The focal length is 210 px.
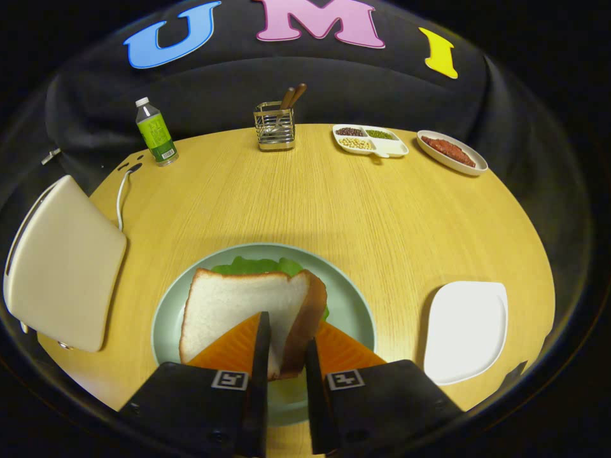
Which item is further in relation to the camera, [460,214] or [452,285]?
[460,214]

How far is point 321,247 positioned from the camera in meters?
0.240

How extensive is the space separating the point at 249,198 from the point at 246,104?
393 millimetres

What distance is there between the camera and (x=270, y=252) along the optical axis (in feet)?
0.697

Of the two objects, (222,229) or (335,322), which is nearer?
(335,322)

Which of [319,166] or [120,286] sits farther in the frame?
[319,166]

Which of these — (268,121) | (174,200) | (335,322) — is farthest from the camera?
(268,121)

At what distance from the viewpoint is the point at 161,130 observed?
335 millimetres

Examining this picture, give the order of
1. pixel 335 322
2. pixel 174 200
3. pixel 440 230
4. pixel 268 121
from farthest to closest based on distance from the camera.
pixel 268 121
pixel 174 200
pixel 440 230
pixel 335 322

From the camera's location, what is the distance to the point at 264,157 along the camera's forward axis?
382 millimetres

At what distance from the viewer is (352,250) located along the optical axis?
237 mm

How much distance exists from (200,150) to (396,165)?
43.9 centimetres

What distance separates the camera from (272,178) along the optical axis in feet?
1.091

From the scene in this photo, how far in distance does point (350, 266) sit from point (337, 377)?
0.543ft

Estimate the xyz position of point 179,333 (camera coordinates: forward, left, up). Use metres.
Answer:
(0.158, 0.126, -0.122)

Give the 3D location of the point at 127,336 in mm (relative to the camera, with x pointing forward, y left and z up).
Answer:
(146, 212, -149)

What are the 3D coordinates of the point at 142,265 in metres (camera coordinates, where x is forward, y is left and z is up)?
(0.218, 0.222, -0.056)

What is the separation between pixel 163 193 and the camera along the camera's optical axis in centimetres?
32.1

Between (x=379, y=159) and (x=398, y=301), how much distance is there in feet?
1.006

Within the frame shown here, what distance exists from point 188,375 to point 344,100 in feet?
2.177

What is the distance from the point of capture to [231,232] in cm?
25.6

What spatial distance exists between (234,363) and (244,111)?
0.629m

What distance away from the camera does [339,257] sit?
231 millimetres
